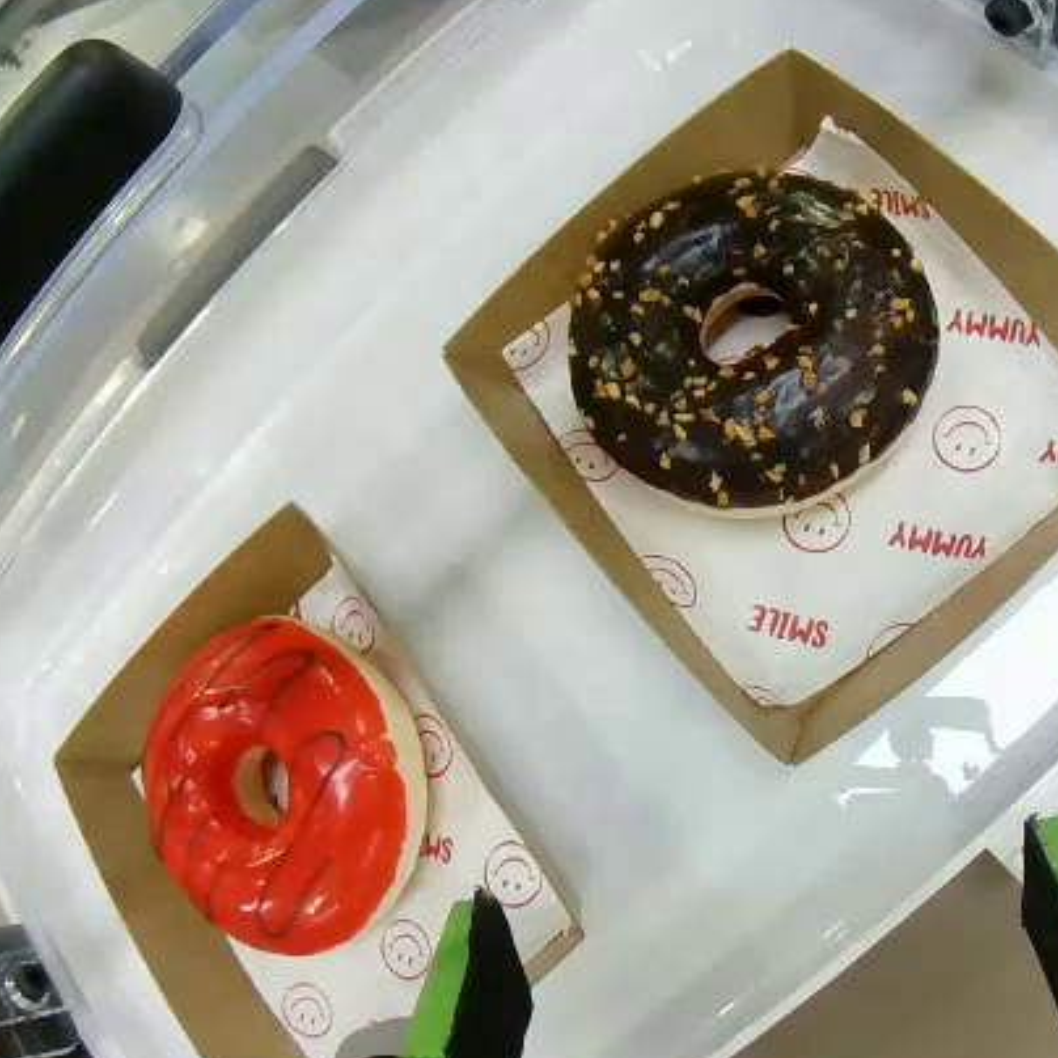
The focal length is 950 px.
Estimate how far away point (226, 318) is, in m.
0.289
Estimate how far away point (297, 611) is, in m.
0.264
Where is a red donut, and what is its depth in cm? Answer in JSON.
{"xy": [294, 881], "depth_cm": 23.4}
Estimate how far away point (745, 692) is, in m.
0.229
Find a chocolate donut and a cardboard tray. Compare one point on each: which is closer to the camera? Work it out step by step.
Chocolate donut: pixel (771, 428), depth ≈ 21.5 cm
Cardboard tray: pixel (766, 119), depth ≈ 23.8 cm
Compare the depths: 21.5 < 23.8
Answer: chocolate donut
